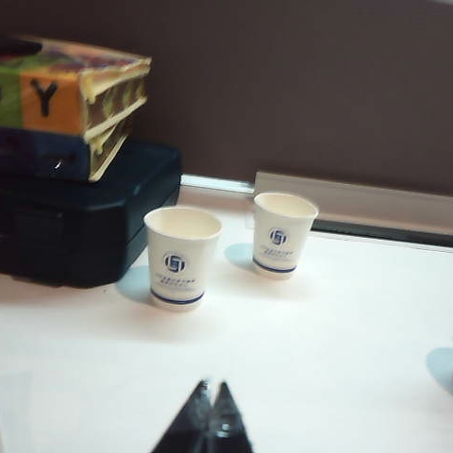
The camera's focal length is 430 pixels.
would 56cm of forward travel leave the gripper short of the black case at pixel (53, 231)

Nope

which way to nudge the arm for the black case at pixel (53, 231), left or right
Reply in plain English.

With the gripper as reference, the black case at pixel (53, 231) sits to the left.

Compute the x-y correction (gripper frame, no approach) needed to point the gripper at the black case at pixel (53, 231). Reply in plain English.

To center the black case at pixel (53, 231) on the tool axis, the gripper moves 18.3cm to the left and 12.1cm down.

